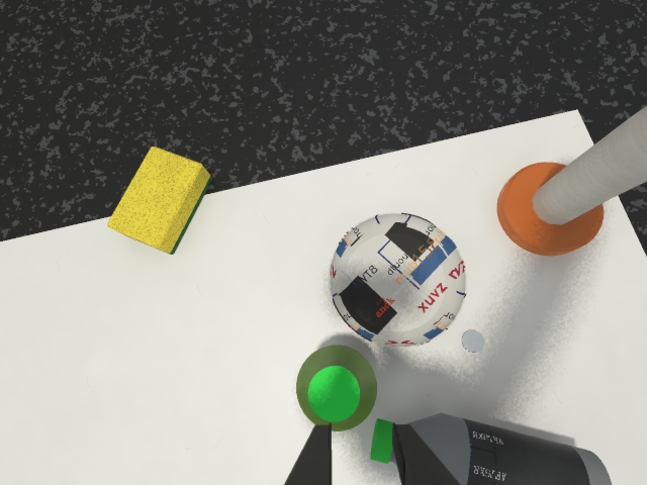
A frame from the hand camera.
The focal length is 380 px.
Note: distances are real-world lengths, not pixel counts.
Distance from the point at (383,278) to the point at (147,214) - 234mm
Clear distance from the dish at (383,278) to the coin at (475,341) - 25mm
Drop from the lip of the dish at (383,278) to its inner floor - 19mm
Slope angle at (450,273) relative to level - 45 deg
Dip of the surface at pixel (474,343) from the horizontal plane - 0 deg
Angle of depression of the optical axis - 74 deg
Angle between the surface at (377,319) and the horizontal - 0 deg
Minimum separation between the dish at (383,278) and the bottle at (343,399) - 12mm
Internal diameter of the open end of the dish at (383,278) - 120mm
